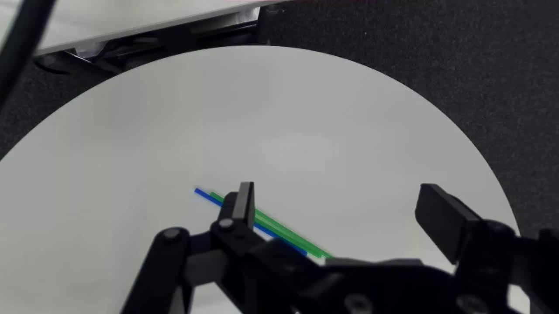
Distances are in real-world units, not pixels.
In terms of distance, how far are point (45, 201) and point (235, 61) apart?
0.409 meters

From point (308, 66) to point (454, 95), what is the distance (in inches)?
50.51

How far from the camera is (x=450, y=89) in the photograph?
4.934 ft

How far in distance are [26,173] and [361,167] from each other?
1.956ft

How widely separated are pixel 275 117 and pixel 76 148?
350 millimetres

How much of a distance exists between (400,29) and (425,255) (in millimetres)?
1208

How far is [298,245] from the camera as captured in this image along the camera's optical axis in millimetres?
578

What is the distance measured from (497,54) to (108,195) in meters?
1.831

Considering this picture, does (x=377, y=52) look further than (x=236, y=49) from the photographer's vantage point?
Yes

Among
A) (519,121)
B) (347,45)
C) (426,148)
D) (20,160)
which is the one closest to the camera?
(20,160)

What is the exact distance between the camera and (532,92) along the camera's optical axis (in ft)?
5.114

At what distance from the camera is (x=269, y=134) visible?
0.556m

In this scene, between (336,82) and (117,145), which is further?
(336,82)

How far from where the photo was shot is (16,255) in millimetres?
518

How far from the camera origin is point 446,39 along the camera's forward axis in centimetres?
148.3

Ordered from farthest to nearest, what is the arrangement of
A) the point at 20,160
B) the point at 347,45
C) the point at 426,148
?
1. the point at 347,45
2. the point at 426,148
3. the point at 20,160

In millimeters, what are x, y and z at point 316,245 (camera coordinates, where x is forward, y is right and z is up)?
(588, 81, -176)

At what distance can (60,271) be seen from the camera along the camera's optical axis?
1.739 ft

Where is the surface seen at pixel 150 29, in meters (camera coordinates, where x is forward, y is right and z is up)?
(0.500, -0.208, 0.214)

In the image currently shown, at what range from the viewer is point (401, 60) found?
4.813 feet

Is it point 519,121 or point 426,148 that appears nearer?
point 426,148

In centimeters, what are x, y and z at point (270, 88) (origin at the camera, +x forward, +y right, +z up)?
(54.8, -0.9, 12.5)

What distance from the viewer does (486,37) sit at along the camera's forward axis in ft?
4.940
